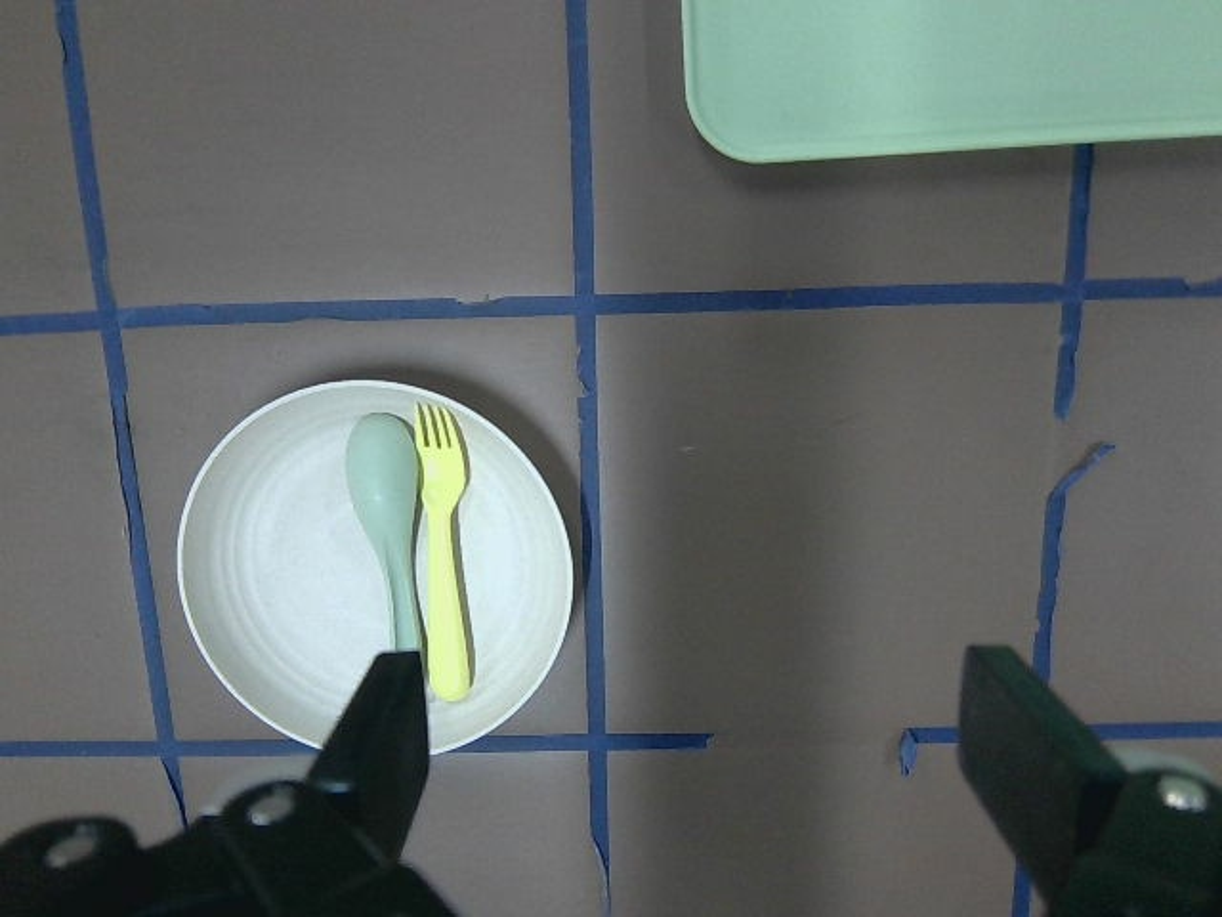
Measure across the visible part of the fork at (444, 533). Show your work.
Real size ≈ 15.5 cm
Edges: (438, 408), (454, 700)
Size in the image = √((454 − 438)² + (700 − 408)²) = 292 px
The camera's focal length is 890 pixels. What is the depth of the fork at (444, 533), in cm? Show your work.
Distance = focal length × real size ÷ size in the image = 890 × 15.5 ÷ 292 = 47.2 cm
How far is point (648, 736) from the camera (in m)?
0.492
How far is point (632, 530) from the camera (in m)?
0.467
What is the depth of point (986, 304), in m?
0.436
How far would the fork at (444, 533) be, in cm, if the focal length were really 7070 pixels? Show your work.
Distance = focal length × real size ÷ size in the image = 7070 × 15.5 ÷ 292 = 375.3 cm
